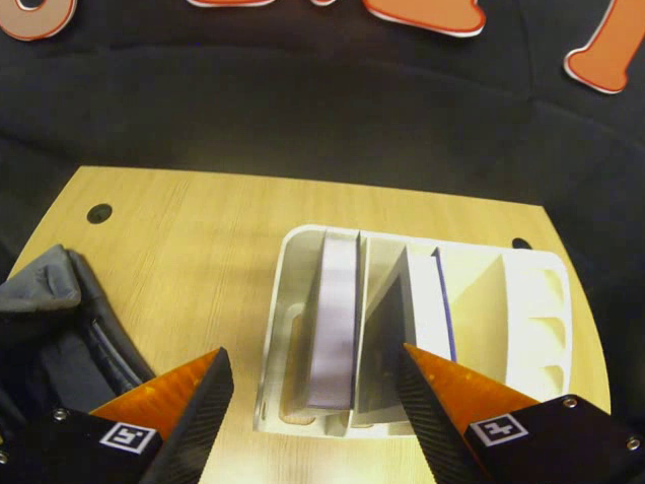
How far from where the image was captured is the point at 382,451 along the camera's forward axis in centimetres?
32.7

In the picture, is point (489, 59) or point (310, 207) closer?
point (489, 59)

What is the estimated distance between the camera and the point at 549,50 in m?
0.297

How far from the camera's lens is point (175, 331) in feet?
1.367

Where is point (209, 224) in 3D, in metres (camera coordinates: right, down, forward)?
(-0.198, -0.033, 0.548)

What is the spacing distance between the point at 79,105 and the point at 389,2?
552 mm

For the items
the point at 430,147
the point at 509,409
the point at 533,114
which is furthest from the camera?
the point at 430,147

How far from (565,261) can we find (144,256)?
0.817m

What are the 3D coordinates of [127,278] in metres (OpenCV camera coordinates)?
(-0.314, 0.072, 0.459)

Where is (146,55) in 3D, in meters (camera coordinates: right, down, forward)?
(-0.253, -0.305, 0.349)

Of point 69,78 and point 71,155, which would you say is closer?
point 69,78

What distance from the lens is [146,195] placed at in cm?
58.1

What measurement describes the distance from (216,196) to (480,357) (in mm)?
535

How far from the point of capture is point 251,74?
40.1cm

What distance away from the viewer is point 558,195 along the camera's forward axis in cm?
62.1

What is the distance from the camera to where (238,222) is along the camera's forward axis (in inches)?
21.97

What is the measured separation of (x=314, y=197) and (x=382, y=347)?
397mm

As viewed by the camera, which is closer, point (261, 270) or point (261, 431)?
point (261, 431)

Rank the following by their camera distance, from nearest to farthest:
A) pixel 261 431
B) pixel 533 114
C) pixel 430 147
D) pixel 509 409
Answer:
pixel 509 409
pixel 261 431
pixel 533 114
pixel 430 147

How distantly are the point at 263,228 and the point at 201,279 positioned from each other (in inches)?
5.78

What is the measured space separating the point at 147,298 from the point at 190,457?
430 millimetres

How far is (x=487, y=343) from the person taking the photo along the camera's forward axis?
337mm

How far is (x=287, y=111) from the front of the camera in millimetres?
472
